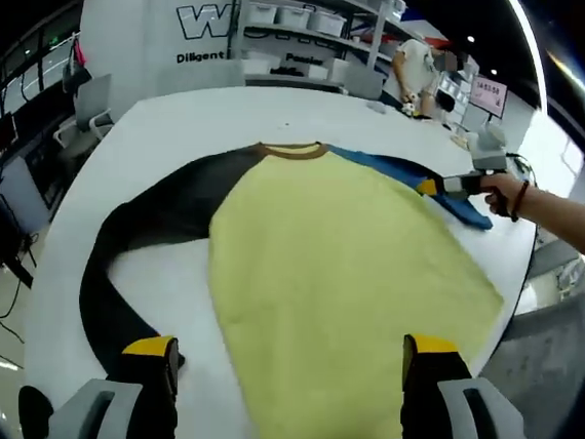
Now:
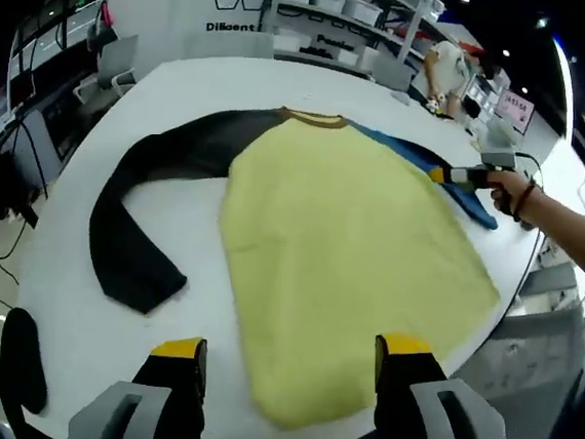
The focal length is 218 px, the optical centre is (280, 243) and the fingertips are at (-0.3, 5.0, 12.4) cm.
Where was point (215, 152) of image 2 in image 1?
[194, 208]
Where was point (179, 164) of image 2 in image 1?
[158, 229]
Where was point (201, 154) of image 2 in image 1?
[181, 212]
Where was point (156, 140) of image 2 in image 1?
[130, 208]
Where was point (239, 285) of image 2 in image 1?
[238, 357]
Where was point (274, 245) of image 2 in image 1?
[268, 305]
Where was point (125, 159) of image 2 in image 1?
[102, 233]
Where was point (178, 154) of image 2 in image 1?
[156, 218]
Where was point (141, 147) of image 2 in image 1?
[116, 218]
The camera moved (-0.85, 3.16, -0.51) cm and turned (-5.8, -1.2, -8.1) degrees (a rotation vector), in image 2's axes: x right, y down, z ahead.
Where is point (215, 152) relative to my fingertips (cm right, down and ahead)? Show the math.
In image 1: (194, 208)
Lens distortion: too large to triangulate
Depth by eye ≈ 23.4 cm
Right of the camera ≈ -7.8 cm
Down from the camera ≈ -10.7 cm
Offset = (right, down, depth) - fingertips = (-7.8, -10.7, 23.4) - (-0.3, 5.0, 12.4) = (-7.5, -15.7, 11.0) cm
Would the fingertips close on that exact spot? no
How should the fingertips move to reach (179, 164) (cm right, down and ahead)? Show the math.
In image 1: (158, 229)
Lens distortion: too large to triangulate
Depth by eye ≈ 21.4 cm
Right of the camera ≈ -11.4 cm
Down from the camera ≈ -8.8 cm
Offset = (right, down, depth) - fingertips = (-11.4, -8.8, 21.4) - (-0.3, 5.0, 12.4) = (-11.1, -13.8, 9.0) cm
Would the fingertips close on that exact spot? no
